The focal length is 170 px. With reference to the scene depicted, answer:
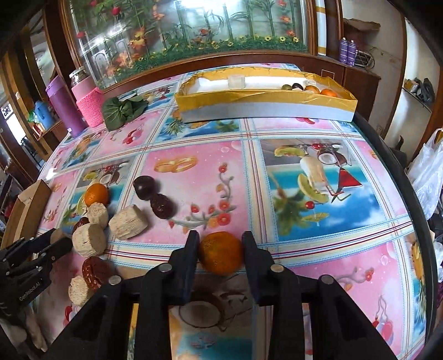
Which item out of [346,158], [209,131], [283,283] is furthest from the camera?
[209,131]

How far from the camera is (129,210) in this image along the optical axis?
0.13 m

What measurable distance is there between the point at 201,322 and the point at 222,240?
65 mm

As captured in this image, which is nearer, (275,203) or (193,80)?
(275,203)

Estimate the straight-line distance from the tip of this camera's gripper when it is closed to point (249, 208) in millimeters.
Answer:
38

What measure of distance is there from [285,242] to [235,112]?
18.9 centimetres

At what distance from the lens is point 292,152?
18.0 cm

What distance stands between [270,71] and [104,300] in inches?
17.80

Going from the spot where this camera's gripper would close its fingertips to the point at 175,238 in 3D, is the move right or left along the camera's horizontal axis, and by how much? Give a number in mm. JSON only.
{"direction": "left", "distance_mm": 39}

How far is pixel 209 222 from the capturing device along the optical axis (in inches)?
5.72

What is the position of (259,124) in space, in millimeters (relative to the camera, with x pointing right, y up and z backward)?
(57, 93, -222)

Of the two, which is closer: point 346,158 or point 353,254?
point 353,254

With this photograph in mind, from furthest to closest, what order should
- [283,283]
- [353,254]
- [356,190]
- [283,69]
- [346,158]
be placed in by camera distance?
1. [283,69]
2. [346,158]
3. [356,190]
4. [353,254]
5. [283,283]

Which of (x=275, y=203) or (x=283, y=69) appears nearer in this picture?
(x=275, y=203)

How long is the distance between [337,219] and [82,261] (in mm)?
266

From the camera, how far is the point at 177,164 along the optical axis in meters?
0.20

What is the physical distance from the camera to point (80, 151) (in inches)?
11.54

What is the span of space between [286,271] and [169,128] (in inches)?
10.01

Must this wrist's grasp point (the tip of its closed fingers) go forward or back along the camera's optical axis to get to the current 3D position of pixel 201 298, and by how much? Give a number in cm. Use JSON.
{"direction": "back", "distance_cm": 2.2}

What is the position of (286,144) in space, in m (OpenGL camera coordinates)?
(0.082, 0.056, -0.189)

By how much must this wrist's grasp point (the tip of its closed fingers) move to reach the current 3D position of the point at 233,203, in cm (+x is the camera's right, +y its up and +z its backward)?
(1.2, 2.5, -2.3)

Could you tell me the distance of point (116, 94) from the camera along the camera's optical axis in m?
1.02

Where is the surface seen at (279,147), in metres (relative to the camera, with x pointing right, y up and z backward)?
(0.071, 0.051, -0.188)

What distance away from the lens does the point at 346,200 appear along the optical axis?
133 mm

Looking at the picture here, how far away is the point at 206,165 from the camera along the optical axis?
18.8cm

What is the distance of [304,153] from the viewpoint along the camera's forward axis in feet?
0.58

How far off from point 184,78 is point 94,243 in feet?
1.49
